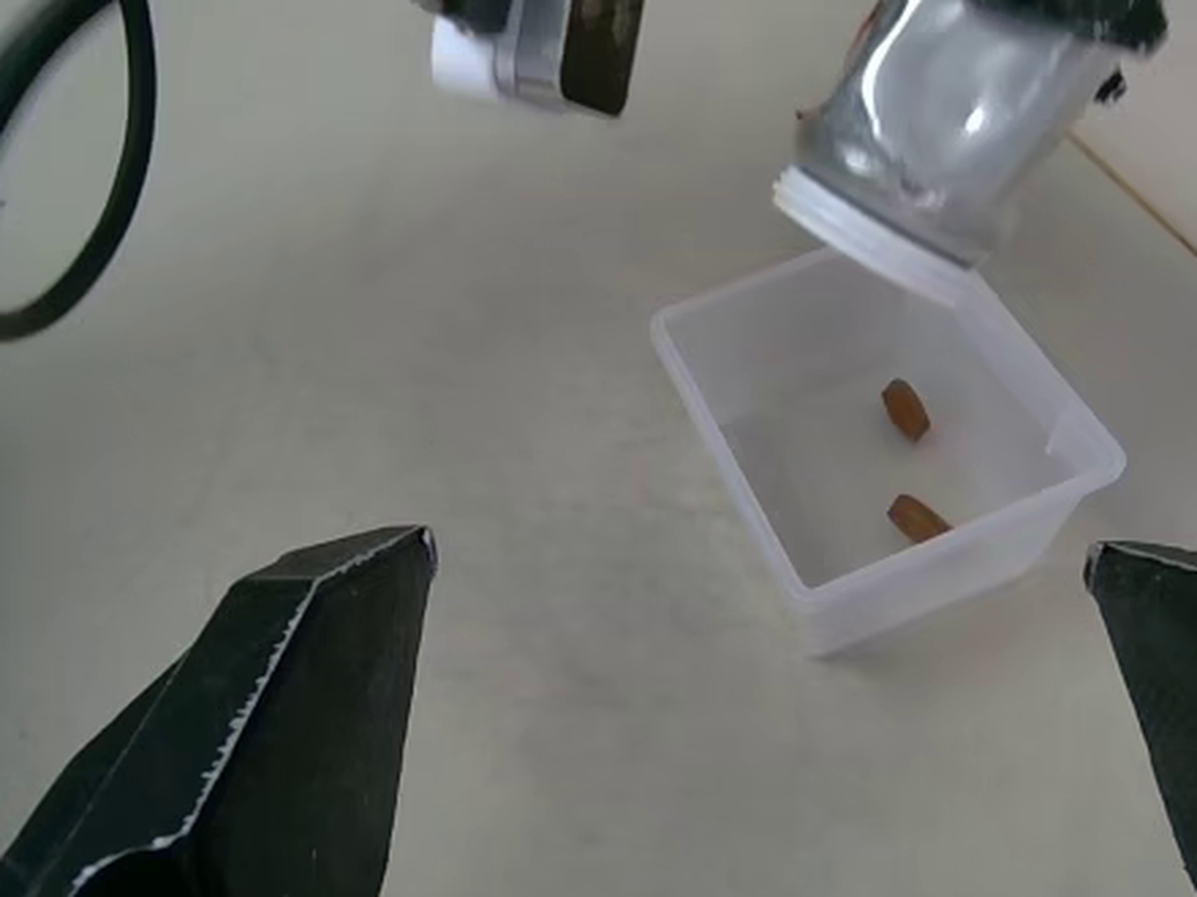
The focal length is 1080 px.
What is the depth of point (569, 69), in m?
0.18
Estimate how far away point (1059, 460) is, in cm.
25.2
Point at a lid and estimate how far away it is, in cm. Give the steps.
Pixel: (806, 197)
Edges: (776, 183), (960, 295)
Size in the image = √((960 − 776)² + (295 − 183)²) = 215 px
True size ≈ 3.9 cm
Depth = focal length × true size / size in the image = 1080 × 3.9 / 215 = 19.6 cm
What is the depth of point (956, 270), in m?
0.19
